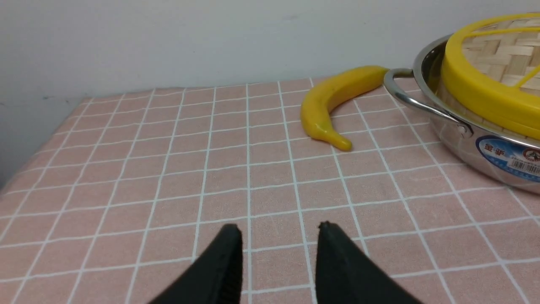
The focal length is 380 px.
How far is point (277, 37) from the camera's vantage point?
531 mm

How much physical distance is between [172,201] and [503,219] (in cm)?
28.8

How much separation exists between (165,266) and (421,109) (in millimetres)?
251

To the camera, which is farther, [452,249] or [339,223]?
[339,223]

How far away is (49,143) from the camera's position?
47.5 cm

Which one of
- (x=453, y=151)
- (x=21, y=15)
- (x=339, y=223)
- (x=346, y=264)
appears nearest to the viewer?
(x=346, y=264)

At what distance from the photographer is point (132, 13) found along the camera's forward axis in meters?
0.509

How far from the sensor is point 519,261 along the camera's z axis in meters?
0.276

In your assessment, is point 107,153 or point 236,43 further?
point 236,43

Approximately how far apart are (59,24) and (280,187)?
38.9 cm

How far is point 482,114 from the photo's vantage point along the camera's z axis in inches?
12.56

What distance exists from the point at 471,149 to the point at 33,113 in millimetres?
610

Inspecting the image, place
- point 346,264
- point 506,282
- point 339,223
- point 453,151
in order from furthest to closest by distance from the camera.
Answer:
1. point 453,151
2. point 339,223
3. point 506,282
4. point 346,264

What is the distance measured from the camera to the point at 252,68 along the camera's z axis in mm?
558

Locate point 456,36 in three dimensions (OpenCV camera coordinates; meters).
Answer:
(0.190, -0.124, 0.396)

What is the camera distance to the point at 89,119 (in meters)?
0.515

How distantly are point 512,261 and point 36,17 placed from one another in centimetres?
60.1

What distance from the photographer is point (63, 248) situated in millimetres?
330

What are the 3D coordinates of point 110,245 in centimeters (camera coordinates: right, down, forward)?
(-13.9, 7.6, 32.9)

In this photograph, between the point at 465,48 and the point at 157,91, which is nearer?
the point at 465,48

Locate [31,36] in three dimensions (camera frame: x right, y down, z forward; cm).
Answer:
(-33.1, -16.5, 52.5)

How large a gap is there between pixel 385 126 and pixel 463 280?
0.209 m

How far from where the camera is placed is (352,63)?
0.555m
